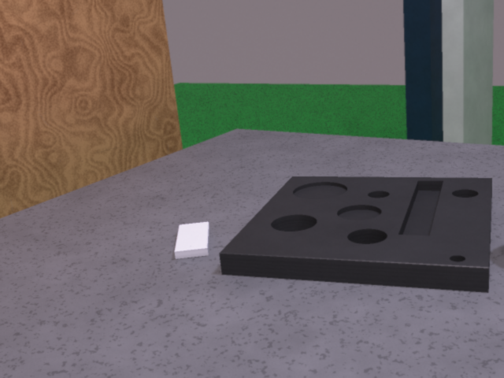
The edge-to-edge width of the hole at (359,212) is 0.04 metres.
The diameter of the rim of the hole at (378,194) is 0.02 metres.
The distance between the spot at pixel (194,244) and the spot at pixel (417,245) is 0.18 metres.
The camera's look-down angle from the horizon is 18 degrees.
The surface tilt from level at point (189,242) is 0 degrees.
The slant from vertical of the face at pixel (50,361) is 90 degrees.
